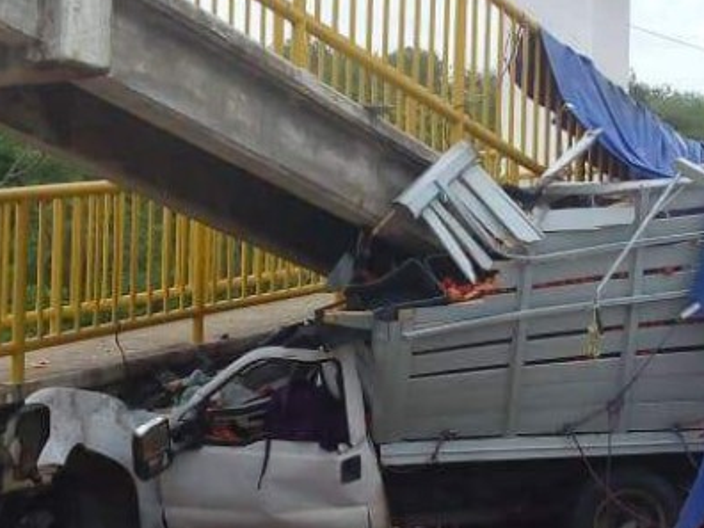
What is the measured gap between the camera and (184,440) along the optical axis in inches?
372

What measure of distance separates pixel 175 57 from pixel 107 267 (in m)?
3.56

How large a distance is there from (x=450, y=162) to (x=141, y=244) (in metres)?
3.03

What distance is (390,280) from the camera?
32.7ft

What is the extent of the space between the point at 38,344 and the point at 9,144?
2102 centimetres

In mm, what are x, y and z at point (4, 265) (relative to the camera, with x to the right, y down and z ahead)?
(-2344, 20, 10160)

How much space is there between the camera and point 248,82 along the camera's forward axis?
27.6 ft

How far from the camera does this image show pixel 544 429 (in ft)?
31.6

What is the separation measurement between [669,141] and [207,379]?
15.2 feet

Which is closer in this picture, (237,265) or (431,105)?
(431,105)

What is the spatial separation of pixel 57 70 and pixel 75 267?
3812 mm

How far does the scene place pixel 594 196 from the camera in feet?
34.7

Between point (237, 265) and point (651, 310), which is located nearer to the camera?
point (651, 310)

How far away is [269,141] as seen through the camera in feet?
28.2

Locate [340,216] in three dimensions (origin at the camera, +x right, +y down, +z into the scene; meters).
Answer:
(-0.07, -0.31, 9.53)

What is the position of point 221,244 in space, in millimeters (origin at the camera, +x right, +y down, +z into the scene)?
(-1064, -155, 12151)

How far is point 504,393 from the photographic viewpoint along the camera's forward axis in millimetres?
9632

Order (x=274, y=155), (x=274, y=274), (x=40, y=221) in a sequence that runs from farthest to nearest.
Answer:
1. (x=274, y=274)
2. (x=40, y=221)
3. (x=274, y=155)

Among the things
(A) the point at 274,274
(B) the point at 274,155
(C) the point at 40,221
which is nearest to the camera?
(B) the point at 274,155

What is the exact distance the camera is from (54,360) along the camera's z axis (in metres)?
10.7

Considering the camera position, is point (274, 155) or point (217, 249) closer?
point (274, 155)

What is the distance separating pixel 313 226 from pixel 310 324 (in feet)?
3.05

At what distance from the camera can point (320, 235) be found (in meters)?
10.7
